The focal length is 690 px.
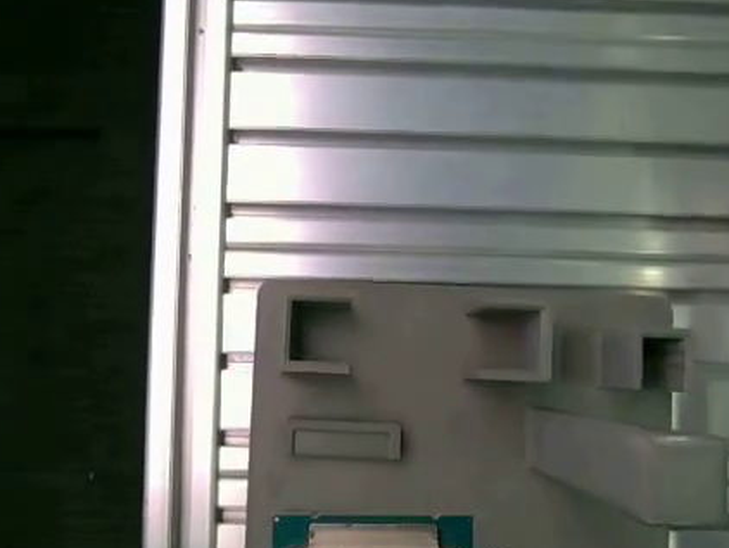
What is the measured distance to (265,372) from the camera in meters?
0.349

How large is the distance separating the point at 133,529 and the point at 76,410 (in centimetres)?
22.6

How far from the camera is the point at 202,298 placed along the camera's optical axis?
35.7 cm

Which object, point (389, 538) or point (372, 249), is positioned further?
point (372, 249)

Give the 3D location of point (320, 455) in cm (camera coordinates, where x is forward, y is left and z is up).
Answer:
(33.5, 2.2, -9.0)

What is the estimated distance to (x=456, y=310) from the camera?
0.358 meters

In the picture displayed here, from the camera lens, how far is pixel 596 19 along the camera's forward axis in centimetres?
39.0

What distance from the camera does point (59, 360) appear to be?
3.767ft

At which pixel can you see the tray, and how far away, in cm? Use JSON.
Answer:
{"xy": [436, 410], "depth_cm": 35.1}

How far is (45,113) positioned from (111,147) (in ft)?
0.437

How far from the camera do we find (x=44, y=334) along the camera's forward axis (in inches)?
45.40

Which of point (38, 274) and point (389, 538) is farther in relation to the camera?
point (38, 274)

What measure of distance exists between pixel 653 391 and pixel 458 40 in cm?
21.4

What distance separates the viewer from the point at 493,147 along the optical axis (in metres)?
0.379

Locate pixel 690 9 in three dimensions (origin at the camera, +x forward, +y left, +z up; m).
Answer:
(0.394, -0.178, 0.144)

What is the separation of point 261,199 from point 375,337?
95 millimetres

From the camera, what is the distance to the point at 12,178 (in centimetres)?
118.7

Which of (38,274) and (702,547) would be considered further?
(38,274)
